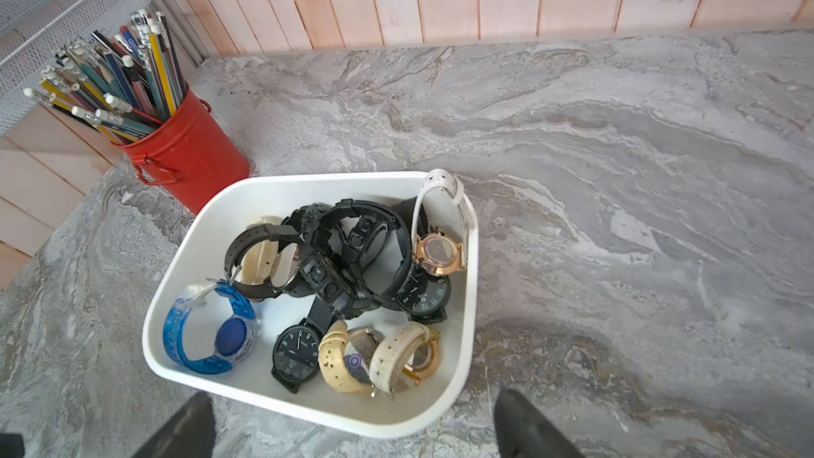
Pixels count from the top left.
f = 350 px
Question: Lateral shift needed to align the end effector with the storage box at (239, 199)?
Answer: Should be 0.116 meters left.

Question: if the hand moves 0.2 meters straight ahead, does it still fall short of the black-dial watch at (425, 292)
Write 1 for yes and 0 for no.
Answer: 0

Question: Ignoring left-right and up-down, how far ahead of the fingers along the tool axis is the storage box?
Answer: About 0.238 meters.

